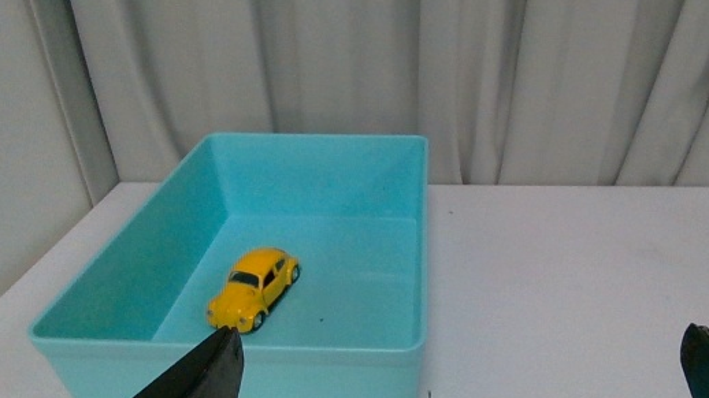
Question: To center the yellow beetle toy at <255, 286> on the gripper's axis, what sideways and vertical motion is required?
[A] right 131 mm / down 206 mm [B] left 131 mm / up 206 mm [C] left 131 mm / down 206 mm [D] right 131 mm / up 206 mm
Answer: [C]

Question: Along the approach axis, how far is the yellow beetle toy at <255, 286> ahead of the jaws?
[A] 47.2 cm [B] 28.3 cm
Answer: [B]

